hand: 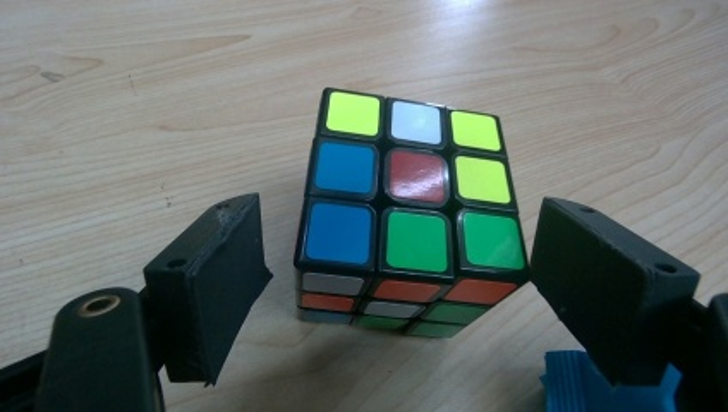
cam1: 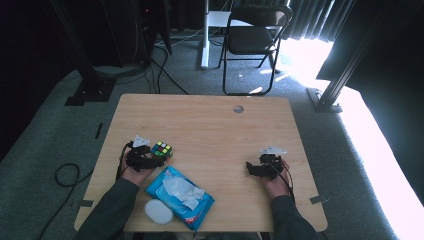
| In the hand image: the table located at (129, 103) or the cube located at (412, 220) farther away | the table |
